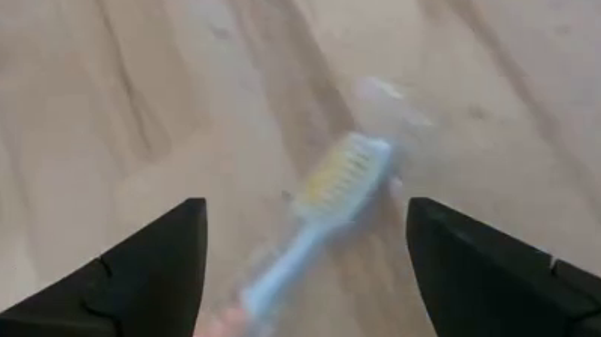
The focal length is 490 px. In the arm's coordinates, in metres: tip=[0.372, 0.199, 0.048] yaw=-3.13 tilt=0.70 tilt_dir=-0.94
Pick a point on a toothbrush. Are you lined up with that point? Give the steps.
Toothbrush: at (339, 188)
Going straight down, the gripper lands at: (359, 218)
Offset right in the picture ≈ -0.005 m
Offset up in the picture ≈ 0.009 m
Picture right, in the arm's axes = (cos(yaw), sin(yaw)) = (cos(-3.13), sin(-3.13)) = (-1.000, -0.012)
Picture up, in the arm's axes = (-sin(yaw), cos(yaw)) = (0.012, -1.000)
Move = offset right × picture right + offset up × picture up = -0.005 × (-1.000, -0.012) + 0.009 × (0.012, -1.000) = (0.005, -0.009) m
Goal = tip + move = (0.372, 0.199) + (0.005, -0.009) = (0.377, 0.190) m
Distance to move = √(0.005² + (-0.009)²) = 0.010 m
Lined up (within 0.02 m)? 0.010 < 0.02, so yes
